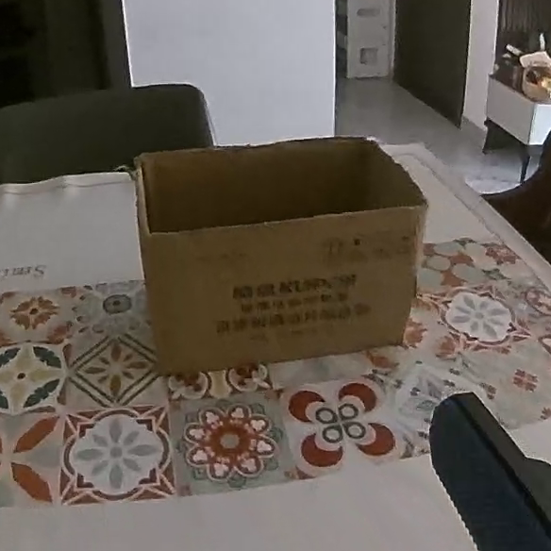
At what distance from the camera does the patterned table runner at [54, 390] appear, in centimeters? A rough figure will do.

49

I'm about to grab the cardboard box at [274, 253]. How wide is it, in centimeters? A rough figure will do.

22

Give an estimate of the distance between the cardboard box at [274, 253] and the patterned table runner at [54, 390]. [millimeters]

228

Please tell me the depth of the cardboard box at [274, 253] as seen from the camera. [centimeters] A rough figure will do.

43

